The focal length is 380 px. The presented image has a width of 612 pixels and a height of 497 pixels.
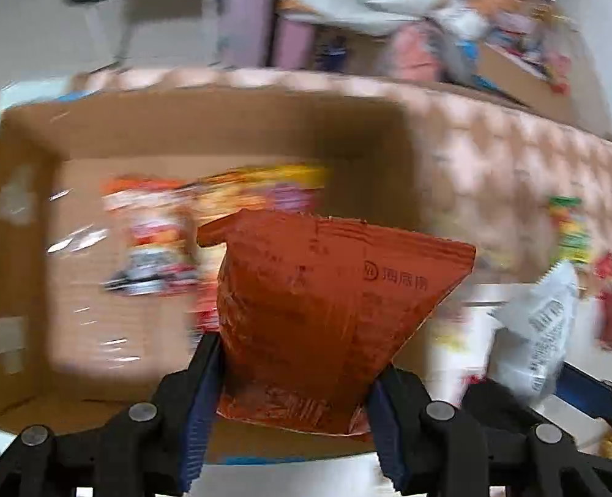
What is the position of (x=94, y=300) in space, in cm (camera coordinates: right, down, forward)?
(-18.9, 4.8, 29.7)

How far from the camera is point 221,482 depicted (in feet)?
0.99

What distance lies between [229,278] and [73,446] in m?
0.06

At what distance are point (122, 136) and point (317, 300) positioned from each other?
0.899 ft

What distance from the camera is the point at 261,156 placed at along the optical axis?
1.109 ft

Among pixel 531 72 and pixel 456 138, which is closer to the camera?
pixel 456 138

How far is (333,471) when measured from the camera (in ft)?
1.05

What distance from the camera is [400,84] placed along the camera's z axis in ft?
1.25

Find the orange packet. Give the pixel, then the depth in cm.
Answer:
(328, 316), 8.9 cm

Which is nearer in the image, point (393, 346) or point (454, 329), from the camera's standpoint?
point (393, 346)

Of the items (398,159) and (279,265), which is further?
(398,159)

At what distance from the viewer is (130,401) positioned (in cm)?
29.0

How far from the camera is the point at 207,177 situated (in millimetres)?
307

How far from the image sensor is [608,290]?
0.41 metres

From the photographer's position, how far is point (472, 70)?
2.411 ft

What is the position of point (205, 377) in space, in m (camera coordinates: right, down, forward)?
(-0.025, 0.033, 0.089)

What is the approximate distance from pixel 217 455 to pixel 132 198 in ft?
0.69

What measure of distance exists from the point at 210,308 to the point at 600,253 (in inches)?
20.12
